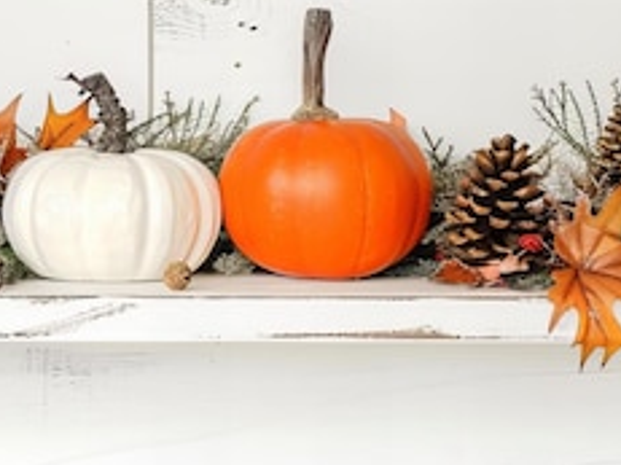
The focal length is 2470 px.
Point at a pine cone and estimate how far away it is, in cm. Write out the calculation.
Pixel: (495, 202)
Edge pixels: (469, 264), (525, 143)
Span in the image = √((525 - 469)² + (264 - 143)²) = 133 px
Physical span ≈ 7.5 cm
Distance = focal length × physical span / span in the image = 2470 × 7.5 / 133 = 139.3 cm
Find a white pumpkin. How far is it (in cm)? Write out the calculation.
Pixel: (111, 213)
Edge pixels: (4, 213), (221, 210)
Span in the image = √((221 - 4)² + (213 - 210)²) = 217 px
Physical span ≈ 12.2 cm
Distance = focal length × physical span / span in the image = 2470 × 12.2 / 217 = 138.9 cm
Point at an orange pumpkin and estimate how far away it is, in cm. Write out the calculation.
Pixel: (326, 186)
Edge pixels: (307, 12), (358, 278)
Span in the image = √((358 - 307)² + (278 - 12)²) = 271 px
Physical span ≈ 15.2 cm
Distance = focal length × physical span / span in the image = 2470 × 15.2 / 271 = 138.5 cm
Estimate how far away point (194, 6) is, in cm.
156.0
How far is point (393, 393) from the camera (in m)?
1.561
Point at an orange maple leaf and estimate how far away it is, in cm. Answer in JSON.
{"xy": [614, 275], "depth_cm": 136.4}
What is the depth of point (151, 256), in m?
1.393
